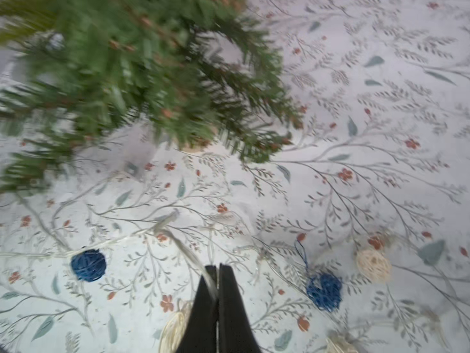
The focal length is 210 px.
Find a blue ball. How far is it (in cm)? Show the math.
Pixel: (88, 265)
Edge pixels: (73, 273), (105, 258)
Size in pixels = sqrt((105 - 73)^2 + (273 - 258)^2) = 35 px
Actual size ≈ 4.8 cm
Distance = focal length * actual size / size in pixels = 210 * 4.8 / 35 = 28.8 cm
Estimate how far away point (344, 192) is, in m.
0.27
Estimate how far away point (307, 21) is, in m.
0.39
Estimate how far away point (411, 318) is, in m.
0.21
